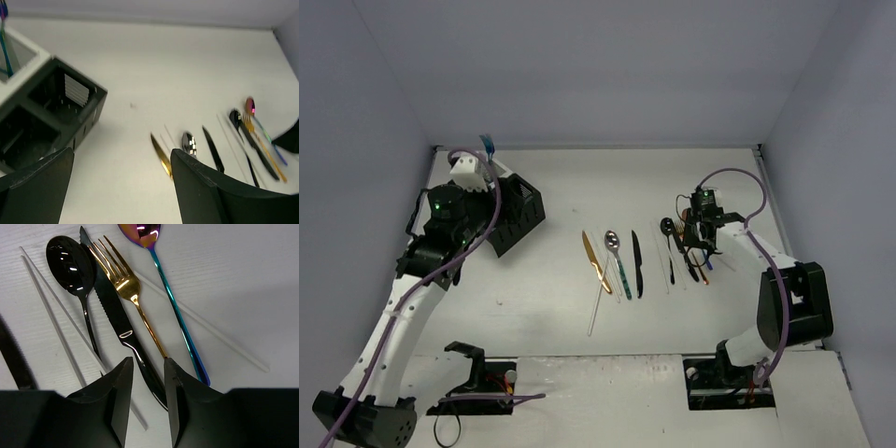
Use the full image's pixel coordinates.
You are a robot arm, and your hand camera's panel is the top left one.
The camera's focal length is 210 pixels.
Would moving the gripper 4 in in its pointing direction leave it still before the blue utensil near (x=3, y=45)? Yes.
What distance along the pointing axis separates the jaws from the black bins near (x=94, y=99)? 16.1 cm.
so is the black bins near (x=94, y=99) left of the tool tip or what Yes.
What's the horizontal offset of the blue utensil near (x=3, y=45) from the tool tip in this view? Left: 20.1 cm.
